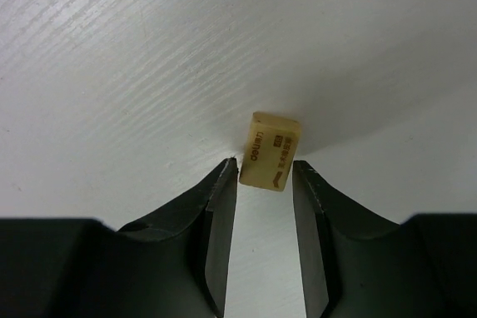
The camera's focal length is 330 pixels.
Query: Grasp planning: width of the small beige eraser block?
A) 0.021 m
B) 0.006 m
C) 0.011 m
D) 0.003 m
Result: A
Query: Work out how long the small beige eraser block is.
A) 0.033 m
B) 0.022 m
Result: A
